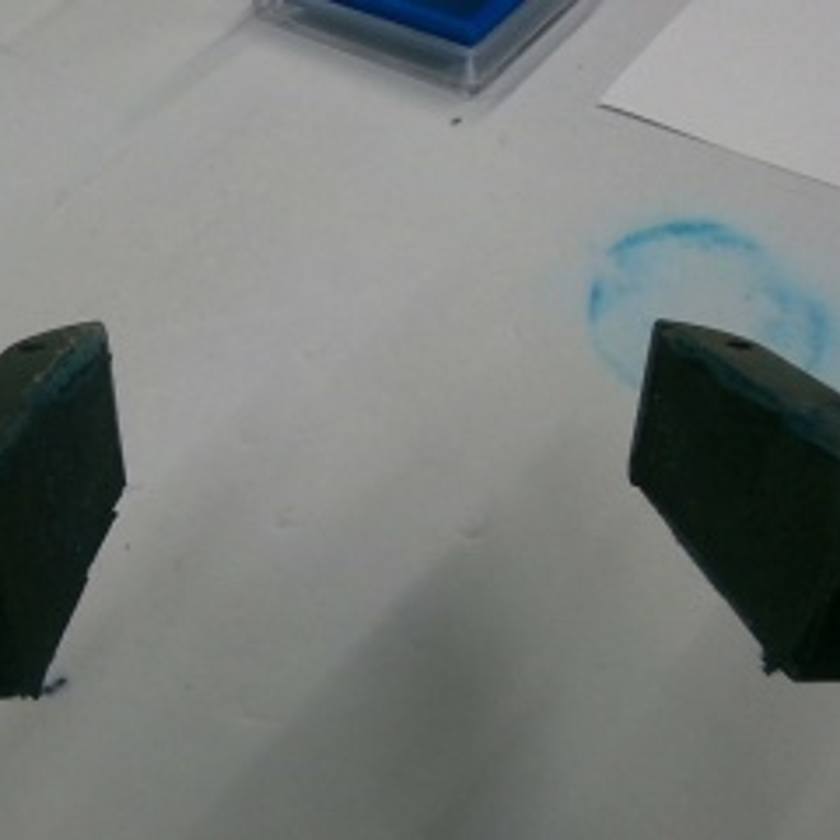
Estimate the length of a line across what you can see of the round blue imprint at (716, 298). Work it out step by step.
Physical size: about 4.2 cm
Edges: (588, 311), (797, 290)
Size in the image = sqrt((797 - 588)^2 + (311 - 290)^2) = 210 px
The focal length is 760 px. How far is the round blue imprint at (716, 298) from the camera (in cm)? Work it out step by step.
Depth = focal length * physical size / size in the image = 760 * 4.2 / 210 = 15.2 cm
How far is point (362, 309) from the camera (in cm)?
17.4
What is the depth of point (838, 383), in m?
0.14
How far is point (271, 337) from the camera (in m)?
0.17
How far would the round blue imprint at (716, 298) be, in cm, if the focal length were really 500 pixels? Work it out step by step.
Depth = focal length * physical size / size in the image = 500 * 4.2 / 210 = 10.0 cm
